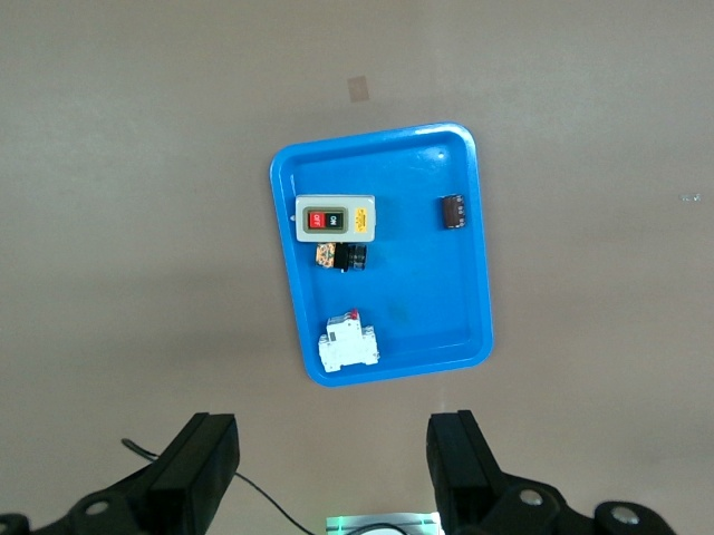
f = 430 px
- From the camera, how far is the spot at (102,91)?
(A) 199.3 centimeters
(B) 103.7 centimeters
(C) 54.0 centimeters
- (C) 54.0 centimeters
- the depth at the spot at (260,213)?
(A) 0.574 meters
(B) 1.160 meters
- (A) 0.574 meters
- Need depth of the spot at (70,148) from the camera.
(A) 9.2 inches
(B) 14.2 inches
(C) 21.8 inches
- (C) 21.8 inches
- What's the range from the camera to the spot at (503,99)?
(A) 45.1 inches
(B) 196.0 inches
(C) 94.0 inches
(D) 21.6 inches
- (D) 21.6 inches
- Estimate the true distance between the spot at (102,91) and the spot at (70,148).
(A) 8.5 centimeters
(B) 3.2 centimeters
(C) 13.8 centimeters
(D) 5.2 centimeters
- (A) 8.5 centimeters
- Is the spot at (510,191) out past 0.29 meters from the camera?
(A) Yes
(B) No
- (A) Yes
